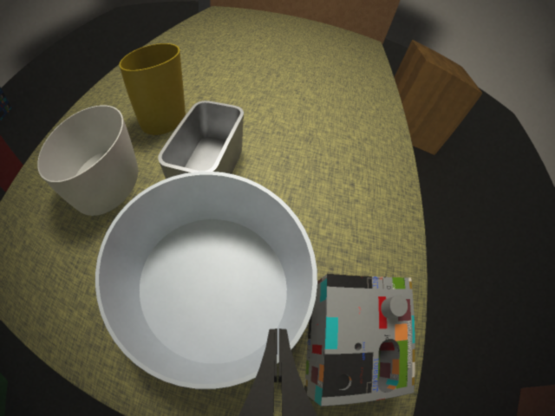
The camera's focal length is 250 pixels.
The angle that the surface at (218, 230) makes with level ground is 0°.
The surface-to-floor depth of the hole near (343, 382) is 5 mm.
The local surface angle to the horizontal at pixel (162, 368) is 89°.
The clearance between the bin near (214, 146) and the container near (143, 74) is 60 mm.
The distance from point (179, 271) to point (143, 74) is 312 mm.
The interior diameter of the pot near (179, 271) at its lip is 224 mm.
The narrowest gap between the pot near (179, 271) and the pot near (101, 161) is 86 mm.
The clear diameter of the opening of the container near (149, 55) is 107 mm.
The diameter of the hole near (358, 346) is 9 mm.
